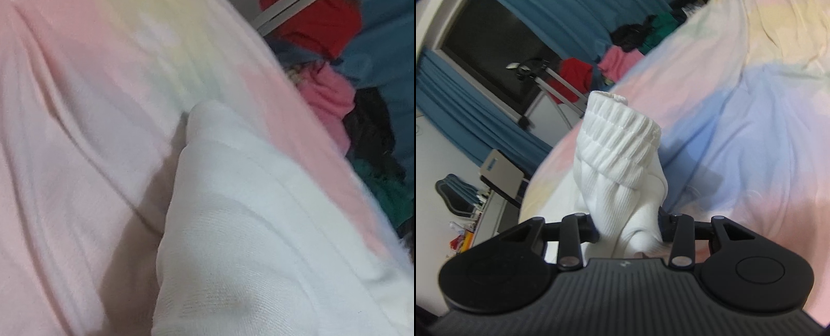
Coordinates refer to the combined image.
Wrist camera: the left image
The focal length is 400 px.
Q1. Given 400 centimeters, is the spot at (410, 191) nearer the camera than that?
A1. Yes

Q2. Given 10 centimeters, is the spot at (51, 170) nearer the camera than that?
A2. No

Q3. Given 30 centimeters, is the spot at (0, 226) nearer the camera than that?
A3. Yes

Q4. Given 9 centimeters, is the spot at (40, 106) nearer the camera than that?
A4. No

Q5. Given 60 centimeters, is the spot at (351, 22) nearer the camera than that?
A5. No

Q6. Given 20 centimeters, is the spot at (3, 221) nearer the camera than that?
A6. Yes

